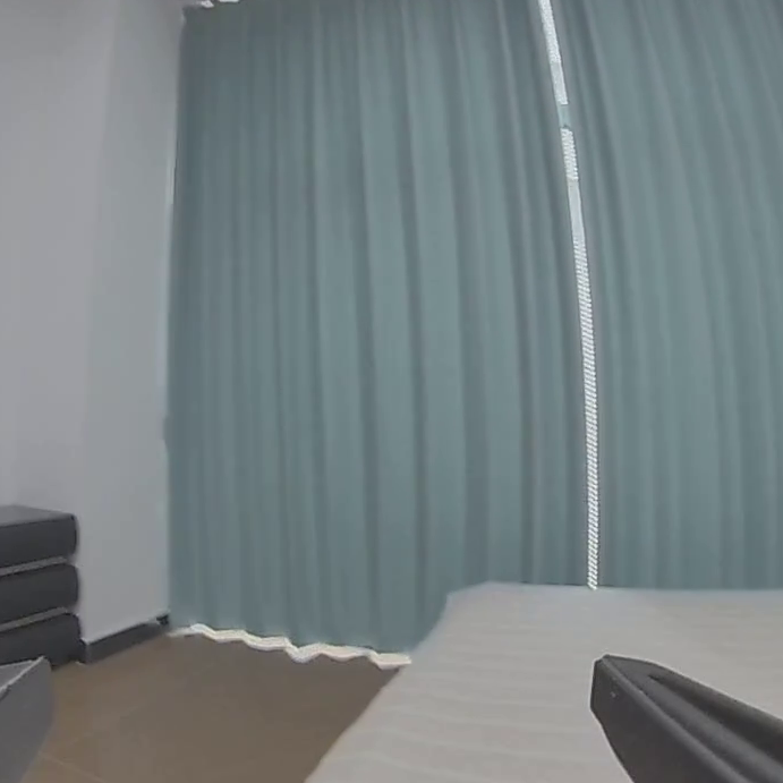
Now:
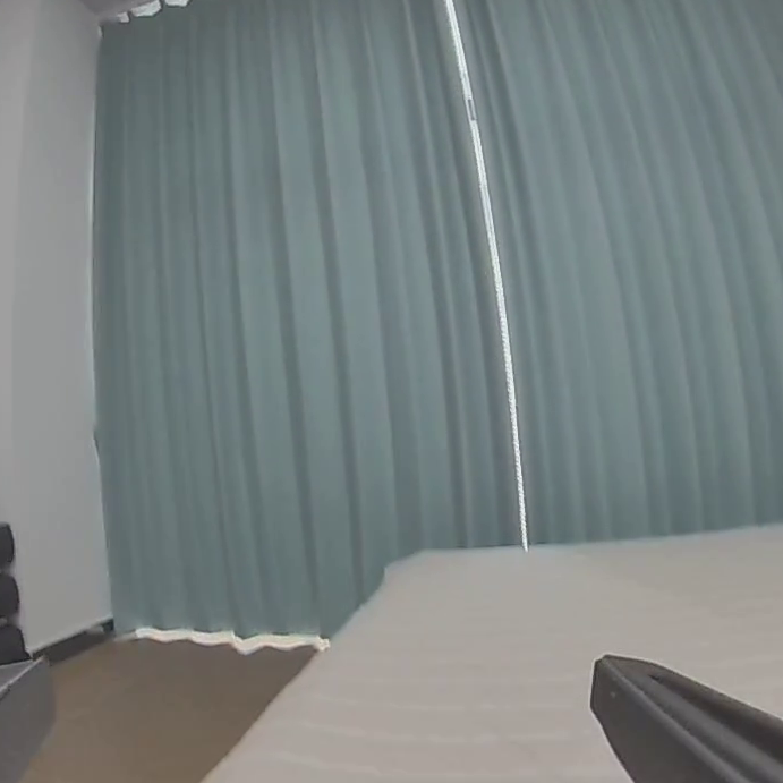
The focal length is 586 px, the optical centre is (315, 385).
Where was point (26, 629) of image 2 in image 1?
[84, 619]
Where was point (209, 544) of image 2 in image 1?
[270, 546]
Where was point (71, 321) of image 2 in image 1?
[146, 313]
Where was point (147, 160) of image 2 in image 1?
[228, 153]
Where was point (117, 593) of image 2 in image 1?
[175, 588]
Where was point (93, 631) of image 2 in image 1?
[149, 625]
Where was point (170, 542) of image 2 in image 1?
[231, 540]
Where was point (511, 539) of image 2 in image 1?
[578, 577]
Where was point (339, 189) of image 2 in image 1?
[424, 195]
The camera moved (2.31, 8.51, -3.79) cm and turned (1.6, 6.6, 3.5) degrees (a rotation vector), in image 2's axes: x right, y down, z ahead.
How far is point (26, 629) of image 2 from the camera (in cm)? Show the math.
Same point in image 1: (84, 619)
Lens distortion: too large to triangulate
Estimated depth ≈ 189.2 cm
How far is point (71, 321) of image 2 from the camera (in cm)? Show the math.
Same point in image 1: (146, 313)
Lens distortion: too large to triangulate
Estimated depth ≈ 233.0 cm
